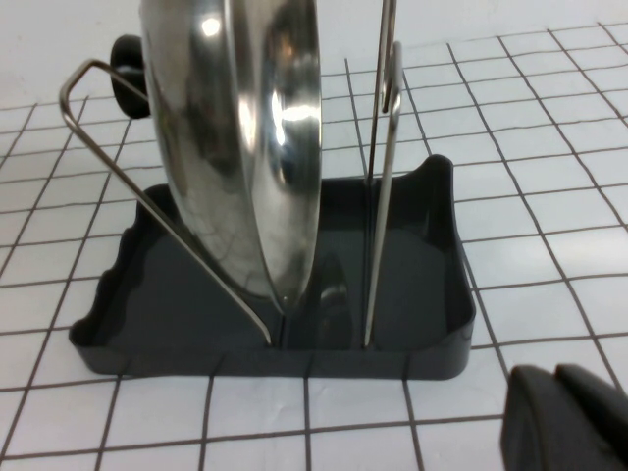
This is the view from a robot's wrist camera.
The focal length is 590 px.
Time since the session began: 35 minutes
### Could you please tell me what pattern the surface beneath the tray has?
It has a grid of dark lines between white square tiles.

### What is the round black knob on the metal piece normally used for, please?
Gripping and lifting the lid.

### Hey, which is nearer the camera, pixel column 242, row 165 or the rack located at column 432, row 325?
Pixel column 242, row 165.

### Between the rack located at column 432, row 325 and pixel column 603, row 124, what's the distance, in cm?
Approximately 25.0 centimeters.

### Estimate the camera's range to the black knob located at column 129, row 64. Give it in cm.
Approximately 25.8 centimeters.

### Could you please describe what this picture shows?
A shiny metal lid with a black knob stands upright in a black tray with metal wire supports, on a white tiled surface, with part of a dark gripper at the lower right.

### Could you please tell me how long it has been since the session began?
35 minutes.

